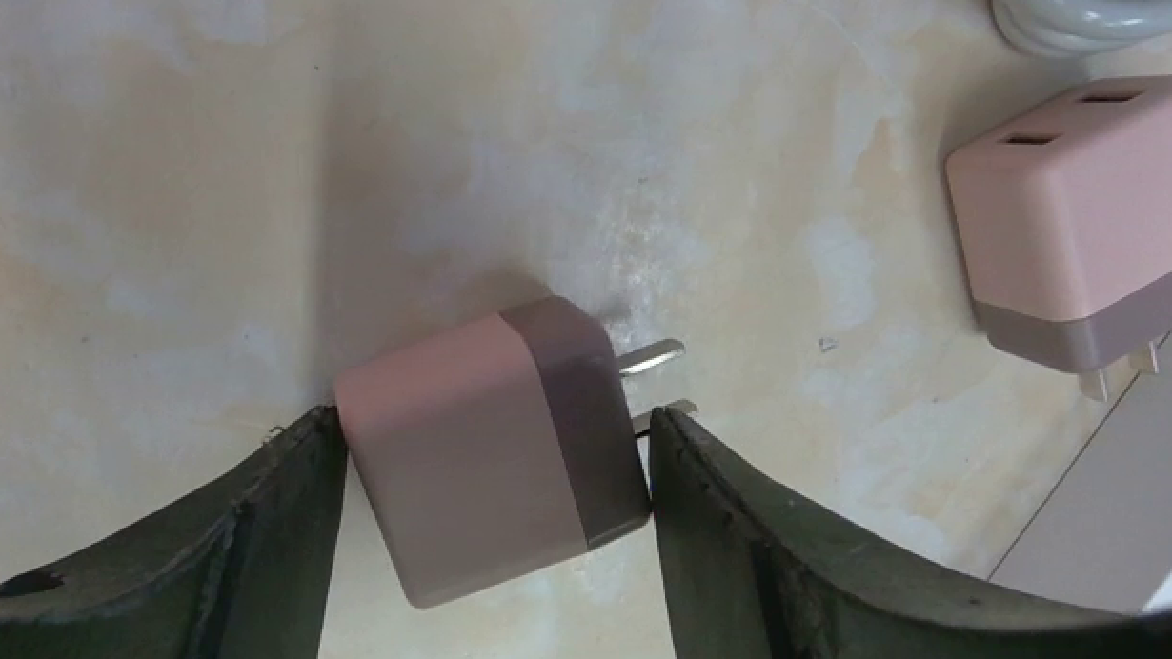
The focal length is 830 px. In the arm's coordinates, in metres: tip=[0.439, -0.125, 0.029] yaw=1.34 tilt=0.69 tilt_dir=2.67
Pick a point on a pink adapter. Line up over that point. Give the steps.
Pink adapter: pixel (1091, 181)
Where the gripper would land: (495, 430)
Gap right in the image ≈ 0.103 m
Gap up in the image ≈ 0.045 m
Image right, in the arm's axes = (cos(yaw), sin(yaw)) = (cos(1.34), sin(1.34)) = (0.229, 0.973)
Image up, in the arm's axes = (-sin(yaw), cos(yaw)) = (-0.973, 0.229)
Move = gap right × image right + gap up × image up = 0.103 × (0.229, 0.973) + 0.045 × (-0.973, 0.229) = (-0.020, 0.111) m
New position = tip + move = (0.439, -0.125) + (-0.020, 0.111) = (0.419, -0.014) m
Length of the move = √((-0.020)² + 0.111²) = 0.113 m
Lined up to begin with (within 0.02 m)? 0.113 ≥ 0.02, so no
